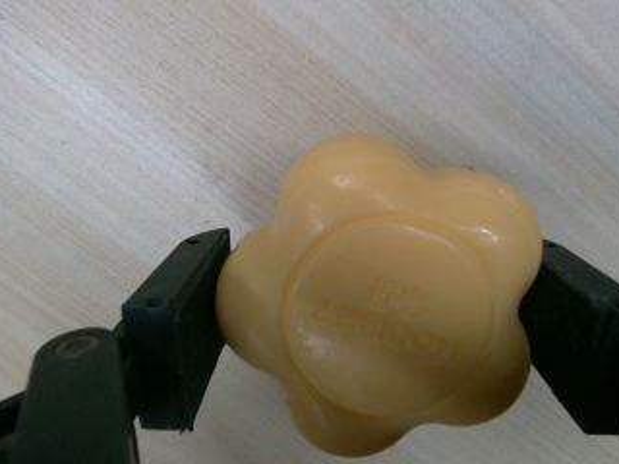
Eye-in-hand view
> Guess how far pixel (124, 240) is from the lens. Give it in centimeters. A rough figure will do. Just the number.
13
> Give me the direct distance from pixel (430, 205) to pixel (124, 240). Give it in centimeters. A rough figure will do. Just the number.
10
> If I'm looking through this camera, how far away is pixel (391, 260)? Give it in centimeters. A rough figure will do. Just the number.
7
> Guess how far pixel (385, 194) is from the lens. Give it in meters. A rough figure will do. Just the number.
0.07
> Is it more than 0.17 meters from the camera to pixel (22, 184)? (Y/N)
N.
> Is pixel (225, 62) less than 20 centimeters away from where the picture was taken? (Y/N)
Y.
